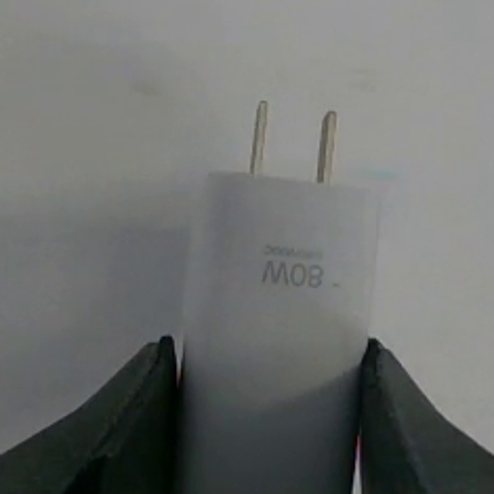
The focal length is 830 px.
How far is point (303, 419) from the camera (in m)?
0.13
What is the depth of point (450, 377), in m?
0.31
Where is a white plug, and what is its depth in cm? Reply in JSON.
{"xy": [282, 249], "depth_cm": 13.5}
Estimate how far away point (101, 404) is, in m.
0.11
